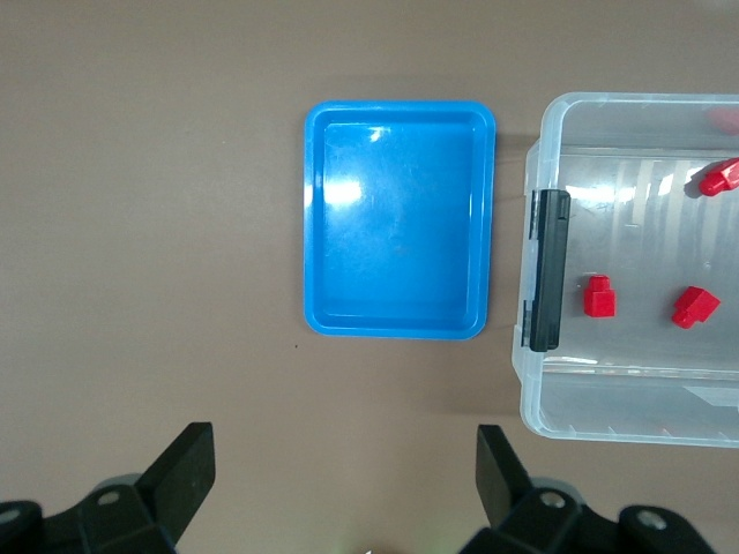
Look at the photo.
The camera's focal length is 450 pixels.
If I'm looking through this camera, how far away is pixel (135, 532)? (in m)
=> Approximately 0.090 meters.
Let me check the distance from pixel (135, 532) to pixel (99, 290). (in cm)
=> Estimated: 72.2 centimeters.
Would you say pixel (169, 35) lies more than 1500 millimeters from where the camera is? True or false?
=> false
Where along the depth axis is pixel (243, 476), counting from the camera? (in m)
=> The depth is 0.729 meters.
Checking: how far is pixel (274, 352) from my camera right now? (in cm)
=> About 69.8 centimeters.
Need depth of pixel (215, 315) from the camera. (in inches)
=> 27.4 inches.
